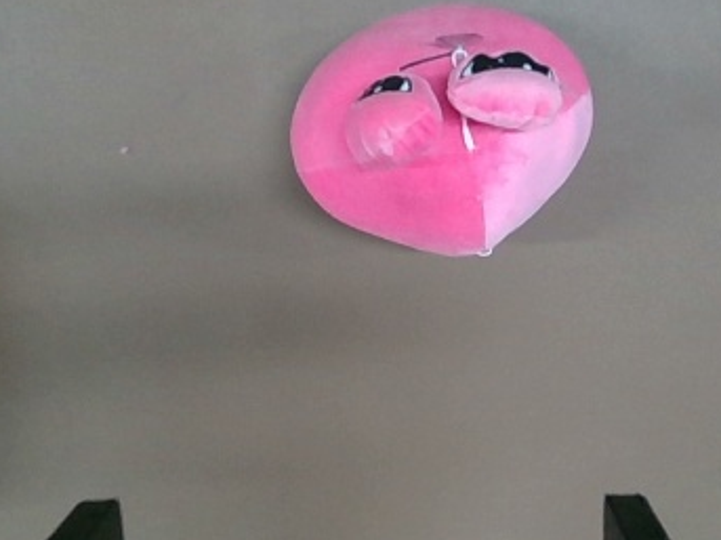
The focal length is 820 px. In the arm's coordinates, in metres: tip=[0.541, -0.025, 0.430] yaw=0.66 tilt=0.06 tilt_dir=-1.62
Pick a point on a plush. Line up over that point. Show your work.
Plush: pixel (444, 120)
Spot straight below the gripper: (417, 227)
Error right in the picture ~ 0.016 m
Error up in the picture ~ 0.065 m
Picture right, in the arm's axes = (cos(yaw), sin(yaw)) = (cos(0.66), sin(0.66)) = (0.790, 0.613)
Picture up, in the arm's axes = (-sin(yaw), cos(yaw)) = (-0.613, 0.790)
Move = error right * picture right + error up * picture up = 0.016 * (0.790, 0.613) + 0.065 * (-0.613, 0.790) = (-0.027, 0.061) m
New position = tip + move = (0.541, -0.025) + (-0.027, 0.061) = (0.514, 0.036) m
Length of the move = sqrt((-0.027)**2 + 0.061**2) = 0.067 m
Already lined up (within 0.02 m)? 0.067 >= 0.02, so no
